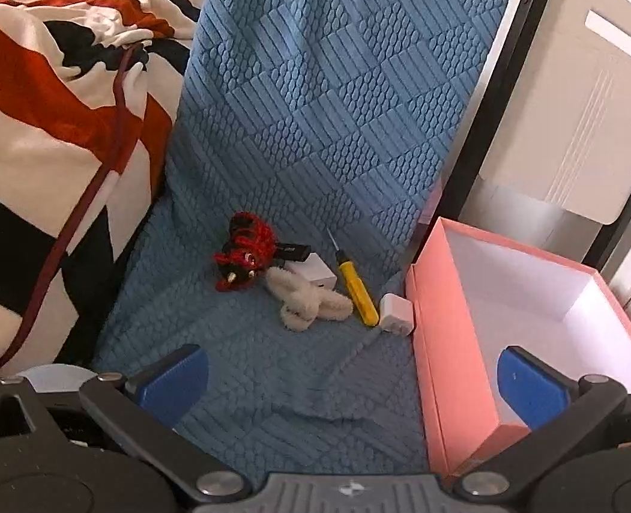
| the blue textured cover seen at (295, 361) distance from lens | 50.7 cm. |
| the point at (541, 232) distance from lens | 106.9 cm. |
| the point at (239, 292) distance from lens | 57.2 cm. |
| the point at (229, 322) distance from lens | 52.6 cm. |
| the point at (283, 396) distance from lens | 45.7 cm. |
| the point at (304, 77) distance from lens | 53.7 cm. |
